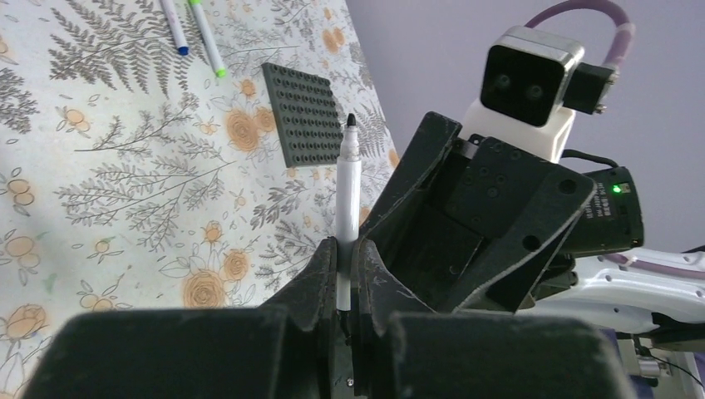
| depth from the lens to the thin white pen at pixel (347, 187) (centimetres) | 13 |
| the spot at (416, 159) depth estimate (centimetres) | 19 |
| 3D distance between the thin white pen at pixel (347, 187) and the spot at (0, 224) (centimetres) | 22 |
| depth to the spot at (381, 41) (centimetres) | 70 |
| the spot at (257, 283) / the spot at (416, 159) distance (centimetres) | 23 |
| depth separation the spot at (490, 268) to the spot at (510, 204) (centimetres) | 3 |
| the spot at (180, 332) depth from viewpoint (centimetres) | 3 |
